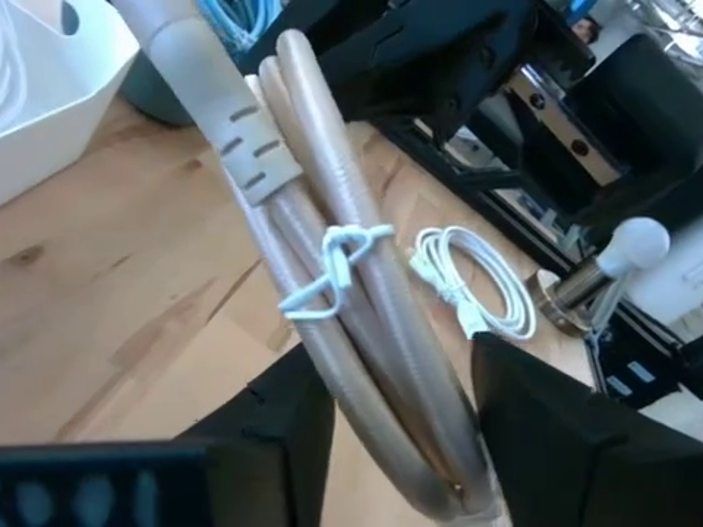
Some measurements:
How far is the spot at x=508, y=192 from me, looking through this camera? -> around 70.6cm
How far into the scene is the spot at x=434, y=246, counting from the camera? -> around 48.5cm
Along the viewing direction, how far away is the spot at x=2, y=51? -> around 24.1cm
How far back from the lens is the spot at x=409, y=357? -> around 7.7cm
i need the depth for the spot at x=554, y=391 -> around 7.3cm
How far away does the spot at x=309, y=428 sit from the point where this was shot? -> around 7.2cm
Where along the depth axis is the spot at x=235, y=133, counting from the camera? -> around 7.2cm
